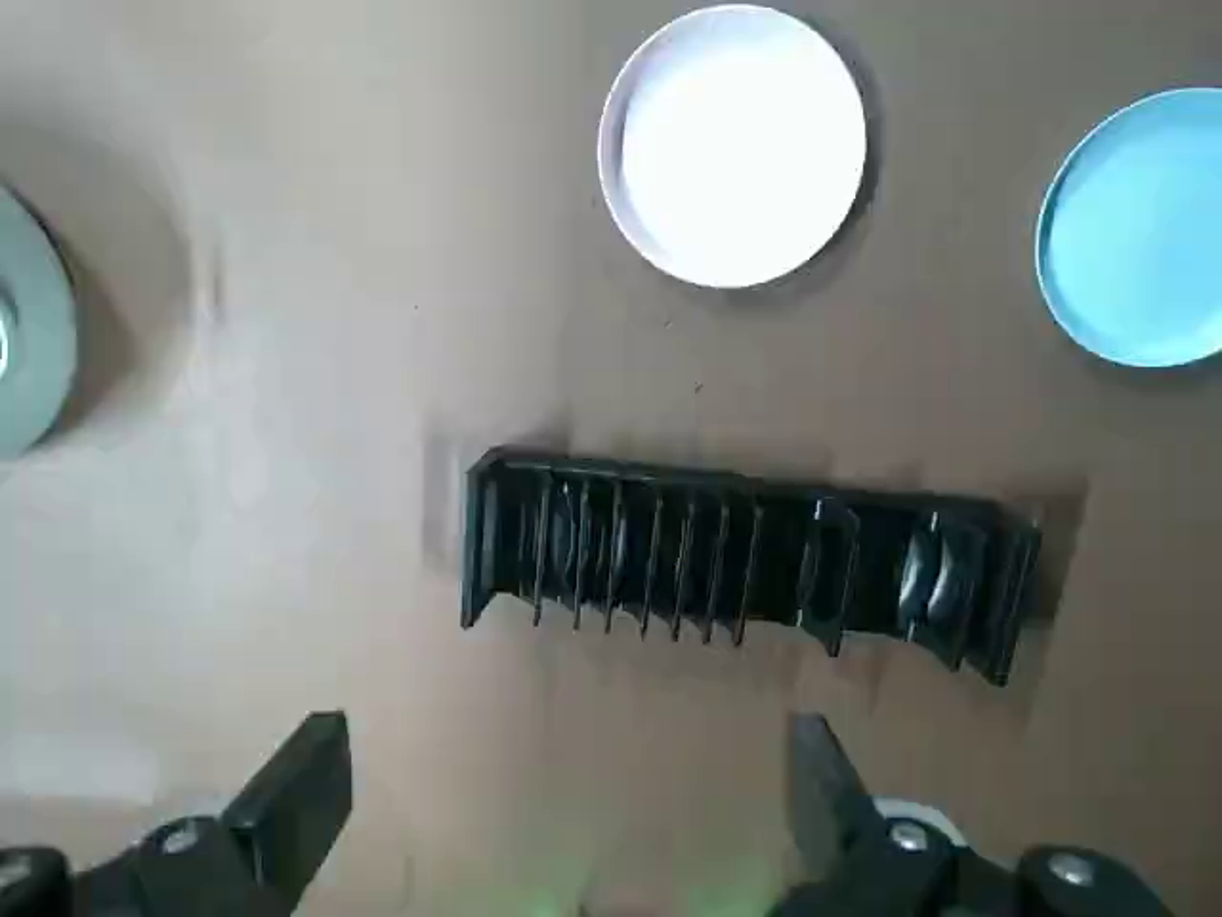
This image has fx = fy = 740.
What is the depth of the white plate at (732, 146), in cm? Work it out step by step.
Real size ≈ 18.9 cm
Edge pixels: (598, 147), (867, 147)
Size in the image = 867 - 598 = 269 px
Depth = focal length · real size / size in the image = 740 · 18.9 / 269 = 52.0 cm
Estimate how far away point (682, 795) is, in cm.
65.2
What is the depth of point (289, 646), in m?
0.641
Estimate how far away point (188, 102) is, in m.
0.544
